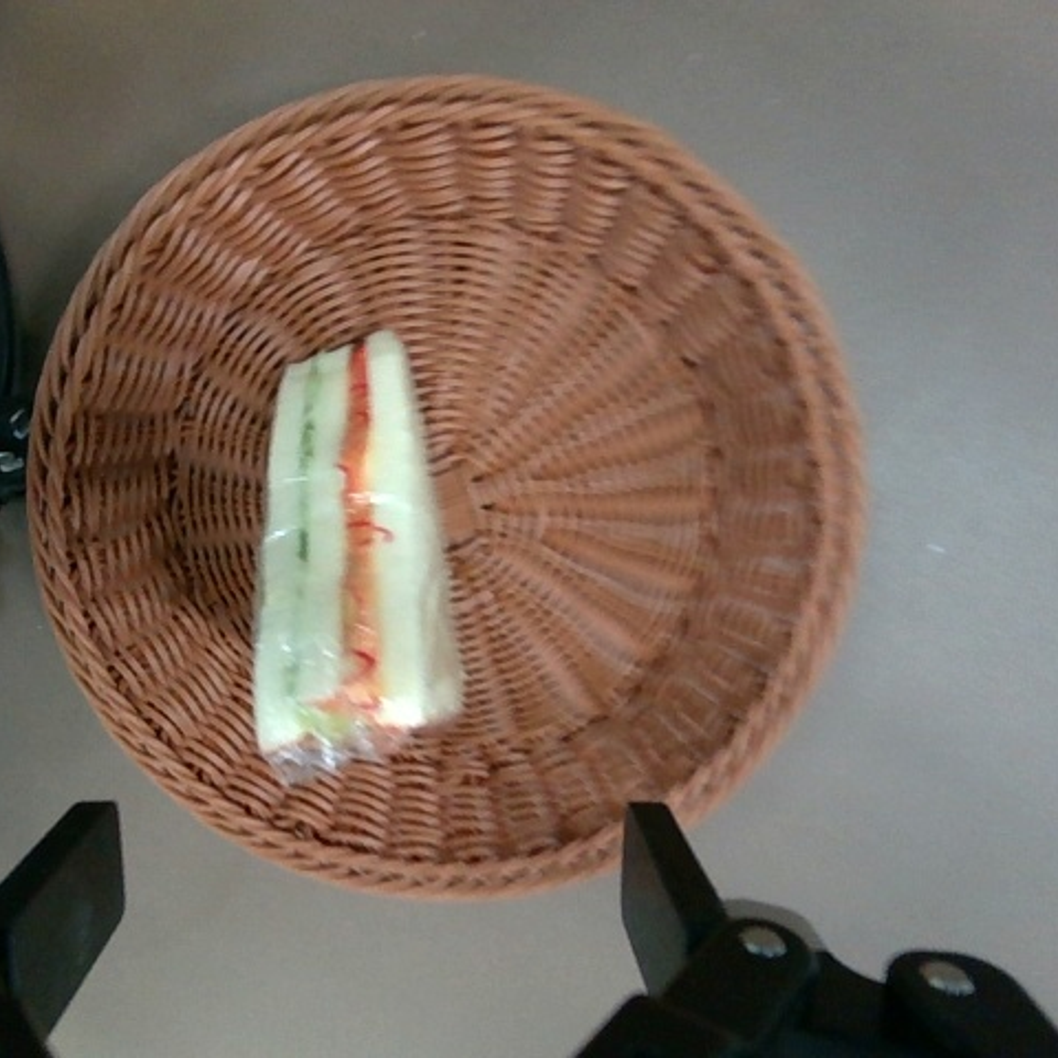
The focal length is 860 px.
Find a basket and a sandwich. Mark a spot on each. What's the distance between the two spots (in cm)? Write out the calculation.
Basket: pixel (655, 331), depth: about 32.2 cm
Sandwich: pixel (358, 549), depth: about 26.6 cm
Offset in the image plane: about 13.4 cm
Depth offset = 32.2 - 26.6 = 5.6 cm
Straight-line distance = sqrt(offset in the image plane^2 + depth offset^2) = sqrt(13.4^2 + 5.6^2) = 14.5 cm
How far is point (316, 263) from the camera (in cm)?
32.4
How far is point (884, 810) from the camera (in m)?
0.372
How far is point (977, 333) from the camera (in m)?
0.330
